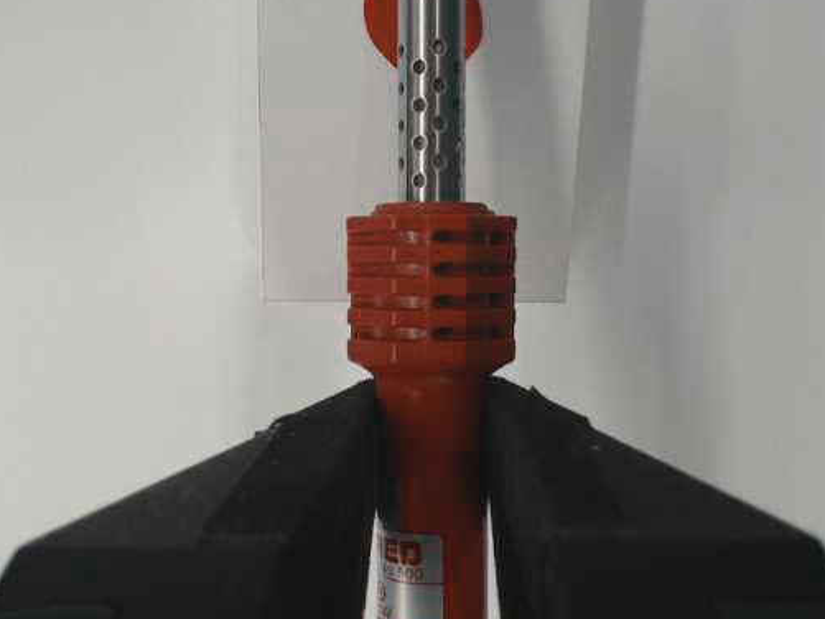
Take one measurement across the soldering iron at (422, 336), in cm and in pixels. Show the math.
True size ≈ 2.4 cm
Edge pixels: (349, 336), (514, 336)
Apparent size = 514 − 349 = 165 px
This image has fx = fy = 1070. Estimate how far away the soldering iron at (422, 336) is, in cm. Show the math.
Distance = focal length × true size ÷ apparent size = 1070 × 2.4 ÷ 165 = 15.6 cm
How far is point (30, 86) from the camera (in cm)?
19.7
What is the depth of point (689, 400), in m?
0.227
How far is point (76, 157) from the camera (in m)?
0.202
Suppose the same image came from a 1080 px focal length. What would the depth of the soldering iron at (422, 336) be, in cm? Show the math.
Distance = focal length × true size ÷ apparent size = 1080 × 2.4 ÷ 165 = 15.7 cm
